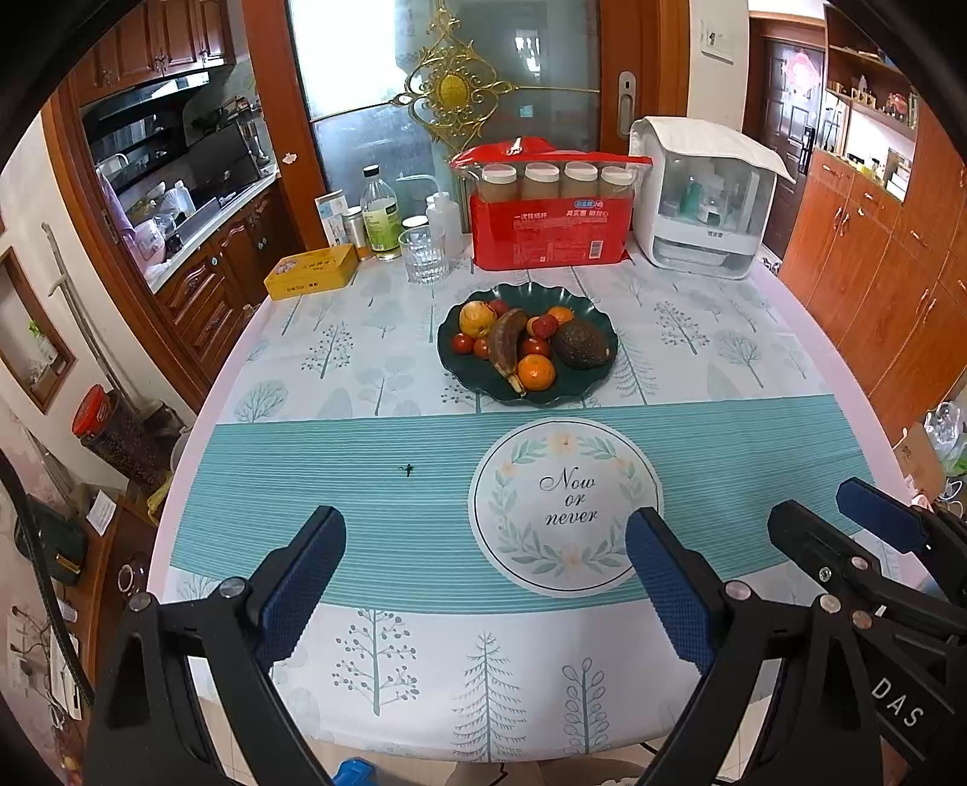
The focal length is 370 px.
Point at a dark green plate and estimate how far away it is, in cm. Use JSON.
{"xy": [475, 372], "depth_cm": 47.0}
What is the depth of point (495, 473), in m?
0.391
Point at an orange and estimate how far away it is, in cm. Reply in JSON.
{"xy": [535, 372], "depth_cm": 42.9}
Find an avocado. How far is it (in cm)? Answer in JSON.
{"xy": [579, 342], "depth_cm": 42.9}
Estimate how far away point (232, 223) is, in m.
1.341
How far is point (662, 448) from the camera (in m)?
0.392
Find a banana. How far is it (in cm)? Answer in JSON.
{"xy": [505, 331], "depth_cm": 45.0}
